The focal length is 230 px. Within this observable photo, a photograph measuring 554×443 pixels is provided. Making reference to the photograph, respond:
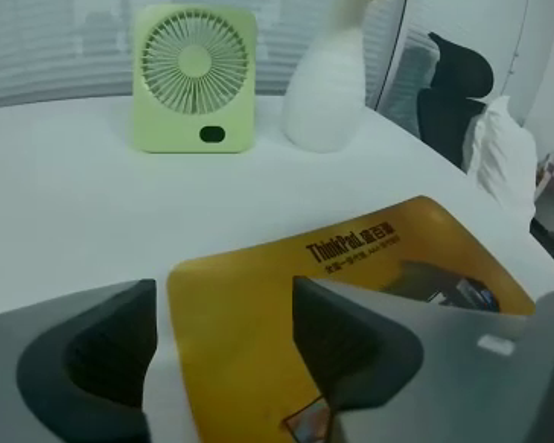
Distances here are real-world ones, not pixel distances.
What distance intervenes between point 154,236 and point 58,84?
42.2 cm

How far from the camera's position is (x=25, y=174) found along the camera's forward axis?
0.148m

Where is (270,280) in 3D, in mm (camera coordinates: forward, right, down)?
(153, -4, 39)

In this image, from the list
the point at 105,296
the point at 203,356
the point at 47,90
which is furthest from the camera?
the point at 47,90

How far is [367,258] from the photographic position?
18.1 cm

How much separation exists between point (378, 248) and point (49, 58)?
576mm

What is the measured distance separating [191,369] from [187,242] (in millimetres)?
84

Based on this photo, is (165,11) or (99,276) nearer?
(99,276)

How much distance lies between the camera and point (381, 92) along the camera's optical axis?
596mm

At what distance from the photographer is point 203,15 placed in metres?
0.164

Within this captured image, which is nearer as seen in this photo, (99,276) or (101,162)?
(99,276)

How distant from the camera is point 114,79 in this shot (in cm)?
30.8

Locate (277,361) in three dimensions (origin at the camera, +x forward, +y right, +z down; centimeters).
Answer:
(12.2, 0.2, 7.6)

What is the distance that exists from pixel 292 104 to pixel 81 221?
253 millimetres

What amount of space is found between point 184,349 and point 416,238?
204 mm

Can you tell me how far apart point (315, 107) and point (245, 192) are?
13.0 centimetres

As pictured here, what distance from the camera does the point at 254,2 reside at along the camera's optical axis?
309 mm

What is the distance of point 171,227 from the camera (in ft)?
0.540

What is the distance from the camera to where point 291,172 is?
24.4 centimetres

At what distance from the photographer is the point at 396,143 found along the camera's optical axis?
0.362 metres

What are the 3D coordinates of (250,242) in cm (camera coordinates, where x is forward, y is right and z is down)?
(17.4, -2.0, 1.6)

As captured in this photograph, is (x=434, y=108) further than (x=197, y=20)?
Yes

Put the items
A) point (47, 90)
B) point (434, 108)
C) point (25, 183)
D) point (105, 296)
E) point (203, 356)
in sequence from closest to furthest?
point (105, 296) < point (203, 356) < point (25, 183) < point (47, 90) < point (434, 108)
